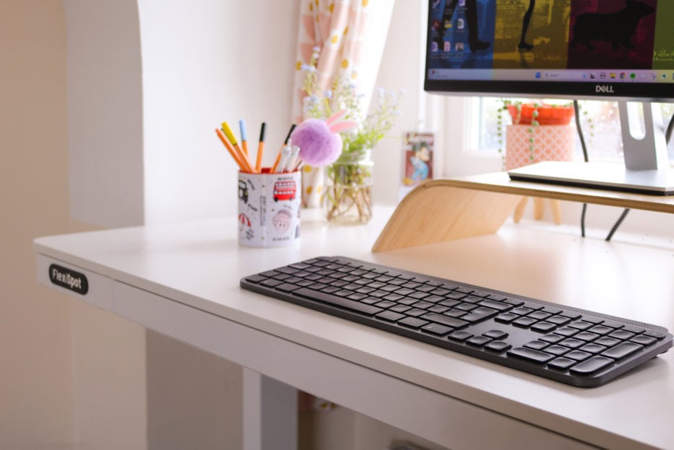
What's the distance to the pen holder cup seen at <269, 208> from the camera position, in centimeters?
Roughly 146.8 centimeters.

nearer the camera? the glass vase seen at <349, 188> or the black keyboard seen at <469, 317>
The black keyboard is closer.

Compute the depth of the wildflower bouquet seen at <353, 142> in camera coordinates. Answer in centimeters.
About 161.6 centimeters from the camera.

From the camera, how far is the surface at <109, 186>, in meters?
Maybe 1.764 meters.

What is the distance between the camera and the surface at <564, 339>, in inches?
Around 42.9 inches.

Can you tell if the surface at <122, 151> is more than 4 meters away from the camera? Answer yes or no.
no

